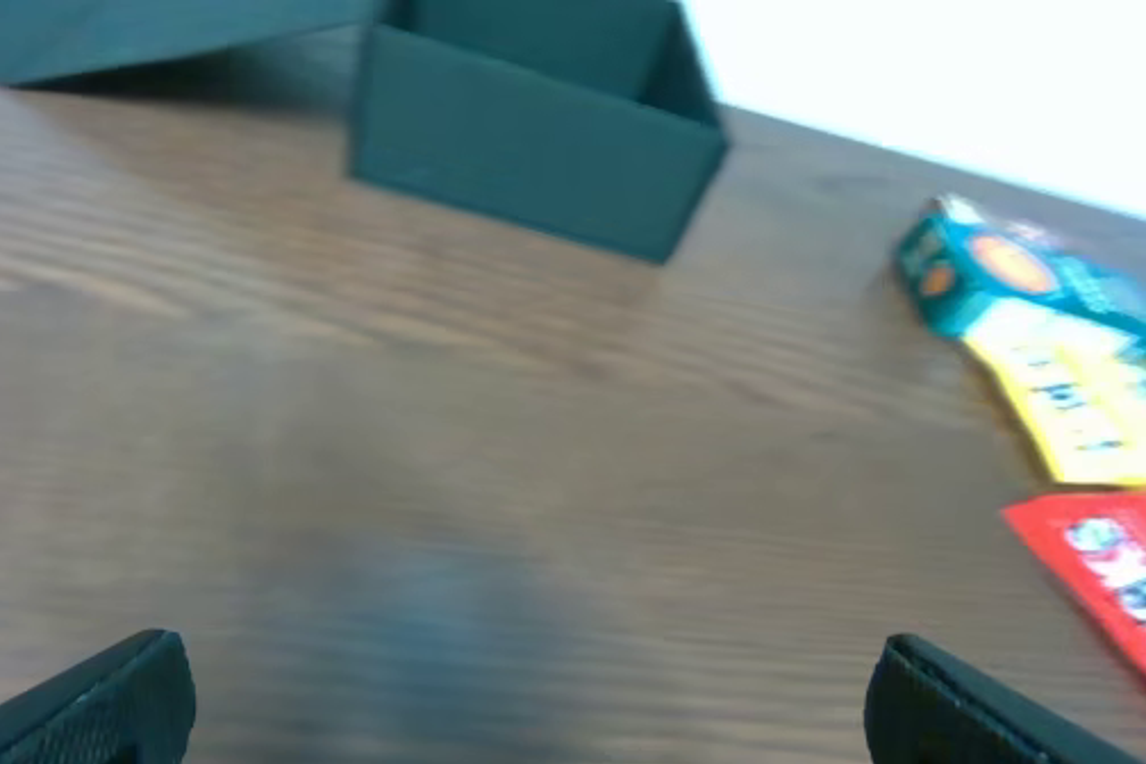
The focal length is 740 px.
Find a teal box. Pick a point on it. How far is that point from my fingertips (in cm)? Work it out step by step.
Where the fingertips would meet: pixel (516, 671), depth ≈ 9.5 cm
Teal box: pixel (535, 117), depth ≈ 35.6 cm
Forward = object depth − fingertip depth = 35.6 − 9.5 = 26.1 cm
Right of the fingertips ≈ 0.6 cm
Down from the fingertips ≈ -17.5 cm
Straight-line distance = √(forward² + right² + down²) = √(26.1² + 0.6² + (-17.5)²) = 31.4 cm
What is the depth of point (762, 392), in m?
0.370
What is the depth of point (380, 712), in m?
0.216
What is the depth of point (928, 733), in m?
0.082
